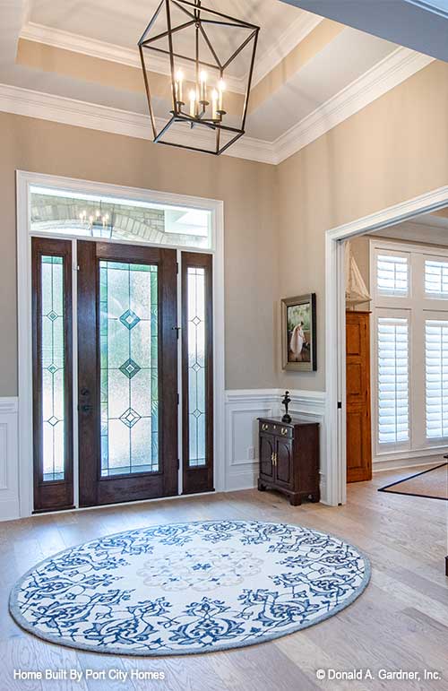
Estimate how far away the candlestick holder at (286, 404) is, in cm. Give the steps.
Endpoints: (286, 390), (286, 423)
Actual size ≈ 33.3 cm
Size in the image = 423 − 390 = 33 px
Focal length ≈ 510 px
Distance = focal length × actual size / size in the image = 510 × 33.3 / 33 = 514.6 cm
